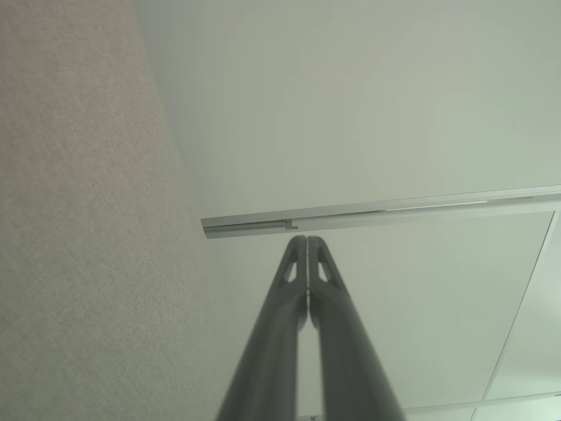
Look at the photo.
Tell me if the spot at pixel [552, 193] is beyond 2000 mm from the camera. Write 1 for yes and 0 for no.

0

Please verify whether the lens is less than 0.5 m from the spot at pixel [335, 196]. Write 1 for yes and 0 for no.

0

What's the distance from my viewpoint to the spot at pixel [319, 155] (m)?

0.695 m

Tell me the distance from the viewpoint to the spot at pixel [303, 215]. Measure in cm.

77.0 cm

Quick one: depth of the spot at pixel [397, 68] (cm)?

60.6 cm

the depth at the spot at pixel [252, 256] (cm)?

82.7 cm

